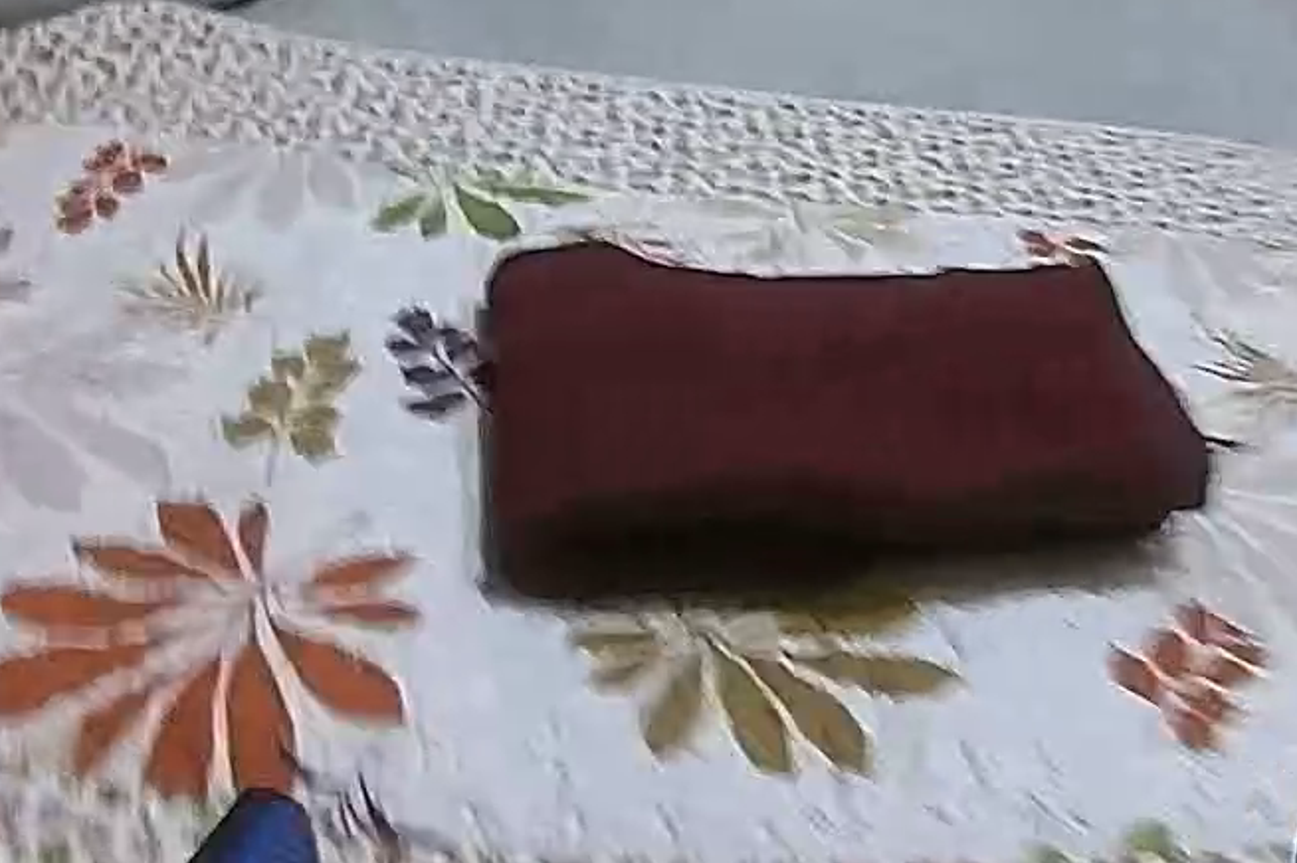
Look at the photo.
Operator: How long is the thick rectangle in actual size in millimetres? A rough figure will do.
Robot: I'd guess 329 mm.
